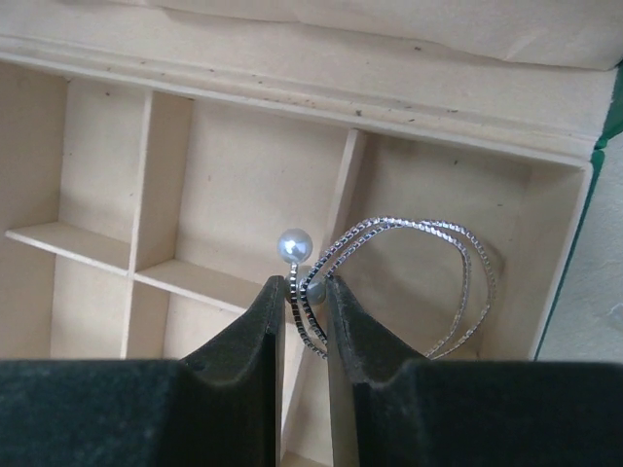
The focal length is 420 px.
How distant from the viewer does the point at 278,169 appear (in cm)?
18.9

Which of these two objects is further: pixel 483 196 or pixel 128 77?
pixel 483 196

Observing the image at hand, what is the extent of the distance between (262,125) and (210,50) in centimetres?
5.5

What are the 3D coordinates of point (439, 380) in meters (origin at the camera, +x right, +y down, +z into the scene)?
(0.010, 0.012, 0.033)

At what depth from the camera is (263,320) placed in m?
0.100

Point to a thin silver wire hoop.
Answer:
(434,282)

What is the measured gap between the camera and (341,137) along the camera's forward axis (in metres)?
0.178

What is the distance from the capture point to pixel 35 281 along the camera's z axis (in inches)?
8.58

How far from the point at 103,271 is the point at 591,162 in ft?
0.713

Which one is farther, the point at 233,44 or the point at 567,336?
the point at 567,336

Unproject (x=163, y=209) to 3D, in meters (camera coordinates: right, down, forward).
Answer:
(-0.067, -0.011, 0.190)

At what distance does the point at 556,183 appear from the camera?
131 mm

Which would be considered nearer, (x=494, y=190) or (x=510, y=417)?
(x=510, y=417)

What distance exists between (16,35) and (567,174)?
0.189 meters

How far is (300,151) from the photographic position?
0.606 ft

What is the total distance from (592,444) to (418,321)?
158 mm

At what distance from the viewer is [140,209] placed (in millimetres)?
174

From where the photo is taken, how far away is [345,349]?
8.3 centimetres
